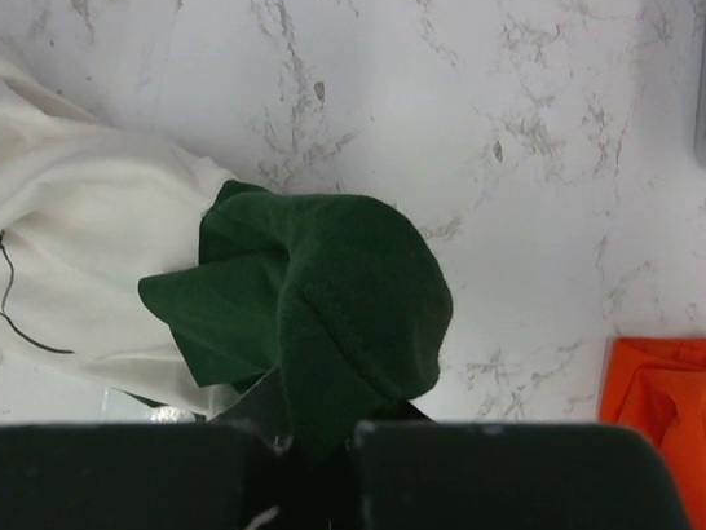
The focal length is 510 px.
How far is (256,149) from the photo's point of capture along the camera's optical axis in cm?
34.3

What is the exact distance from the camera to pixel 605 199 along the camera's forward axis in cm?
34.3

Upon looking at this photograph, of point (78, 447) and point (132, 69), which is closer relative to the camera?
point (78, 447)

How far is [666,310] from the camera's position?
0.336m

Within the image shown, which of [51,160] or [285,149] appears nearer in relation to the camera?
[51,160]

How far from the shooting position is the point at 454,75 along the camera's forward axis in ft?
1.146

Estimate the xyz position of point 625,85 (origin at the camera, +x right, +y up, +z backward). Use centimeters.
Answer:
(18.6, 12.3, -35.0)

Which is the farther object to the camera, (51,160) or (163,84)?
(163,84)

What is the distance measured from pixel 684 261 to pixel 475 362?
0.154m

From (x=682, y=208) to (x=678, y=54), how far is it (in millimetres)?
107

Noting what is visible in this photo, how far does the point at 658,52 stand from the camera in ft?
1.155

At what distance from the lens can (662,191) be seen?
343 mm

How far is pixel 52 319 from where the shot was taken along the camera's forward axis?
0.302m

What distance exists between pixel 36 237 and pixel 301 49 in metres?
0.211

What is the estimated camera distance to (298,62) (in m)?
0.349

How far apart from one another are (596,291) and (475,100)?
0.496ft

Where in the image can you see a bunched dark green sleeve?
[321, 286]

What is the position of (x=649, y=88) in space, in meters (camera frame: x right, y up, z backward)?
(0.202, 0.121, -0.350)
